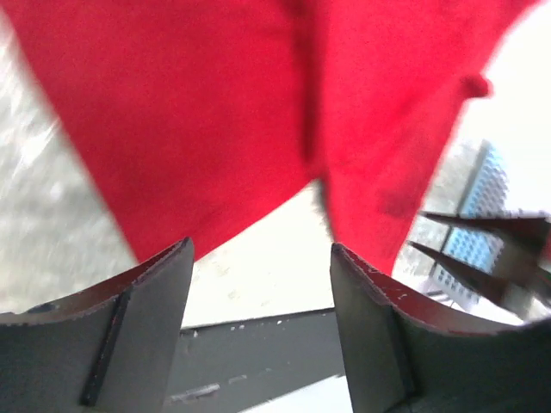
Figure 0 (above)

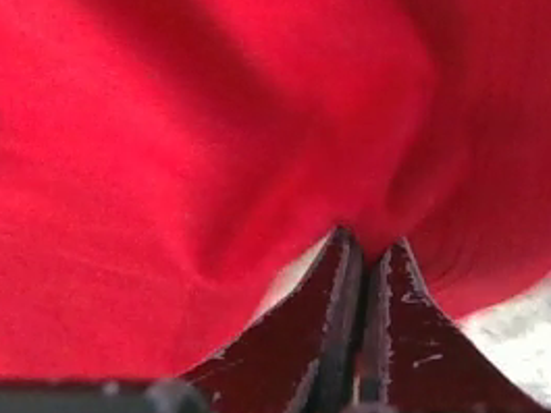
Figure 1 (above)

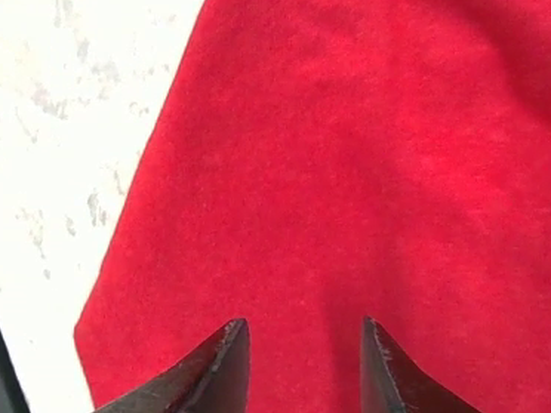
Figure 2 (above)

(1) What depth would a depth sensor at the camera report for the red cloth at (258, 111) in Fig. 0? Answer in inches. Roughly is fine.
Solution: around 10 inches
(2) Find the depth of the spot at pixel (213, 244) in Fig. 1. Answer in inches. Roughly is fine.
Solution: around 7 inches
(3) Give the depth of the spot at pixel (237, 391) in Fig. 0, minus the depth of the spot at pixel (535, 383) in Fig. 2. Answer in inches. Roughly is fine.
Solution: 6 inches
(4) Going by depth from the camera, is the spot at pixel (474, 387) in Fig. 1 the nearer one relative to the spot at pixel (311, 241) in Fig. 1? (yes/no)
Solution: yes
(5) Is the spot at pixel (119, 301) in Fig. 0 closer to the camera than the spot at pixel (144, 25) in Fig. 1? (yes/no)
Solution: yes
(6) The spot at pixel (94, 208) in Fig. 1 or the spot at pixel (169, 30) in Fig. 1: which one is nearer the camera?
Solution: the spot at pixel (169, 30) in Fig. 1
